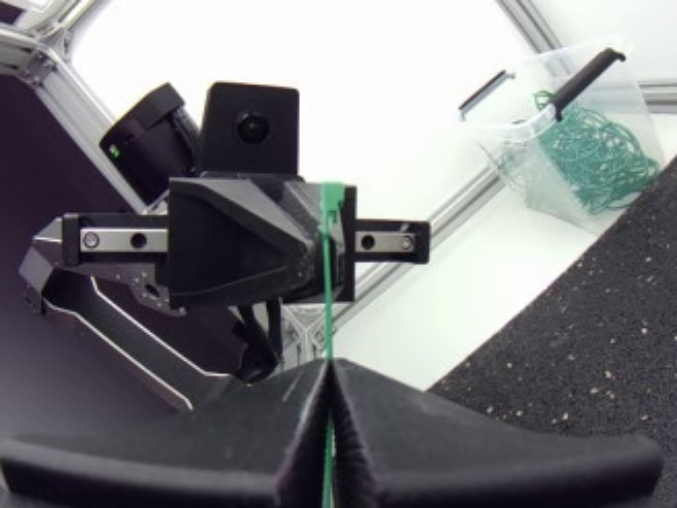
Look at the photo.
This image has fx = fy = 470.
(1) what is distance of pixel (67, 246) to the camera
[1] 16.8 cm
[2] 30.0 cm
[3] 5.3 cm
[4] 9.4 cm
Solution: 1
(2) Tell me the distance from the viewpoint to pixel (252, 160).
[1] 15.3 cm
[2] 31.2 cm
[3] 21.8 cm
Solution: 3
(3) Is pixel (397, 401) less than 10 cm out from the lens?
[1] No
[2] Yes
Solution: 2
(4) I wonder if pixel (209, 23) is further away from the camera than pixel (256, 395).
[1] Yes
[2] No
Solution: 1
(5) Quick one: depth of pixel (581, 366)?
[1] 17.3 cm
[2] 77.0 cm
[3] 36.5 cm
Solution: 3
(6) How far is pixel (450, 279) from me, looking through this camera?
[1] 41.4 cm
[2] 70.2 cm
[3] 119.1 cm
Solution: 2
